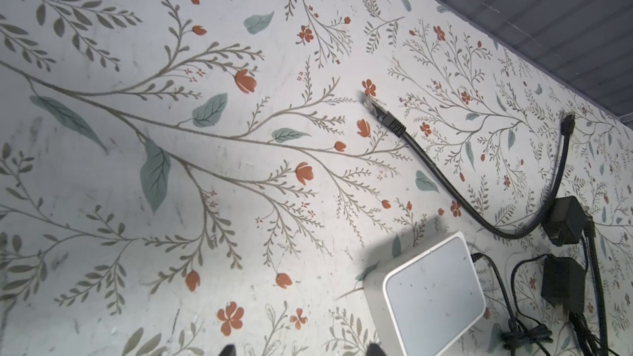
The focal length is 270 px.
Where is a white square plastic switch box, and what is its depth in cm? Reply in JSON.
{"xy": [425, 297], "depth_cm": 20.3}
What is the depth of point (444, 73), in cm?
30.1
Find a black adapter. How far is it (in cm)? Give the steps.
Location: (562, 271)
Edge pixels: (562, 304), (566, 257)
Size in pixels = sqrt((566 - 562)**2 + (304 - 257)**2) = 47 px
True size ~ 5.2 cm
Distance from the camera = focal length * true size / size in pixels = 270 * 5.2 / 47 = 29.9 cm
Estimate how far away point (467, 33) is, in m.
0.34
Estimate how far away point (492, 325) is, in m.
0.27
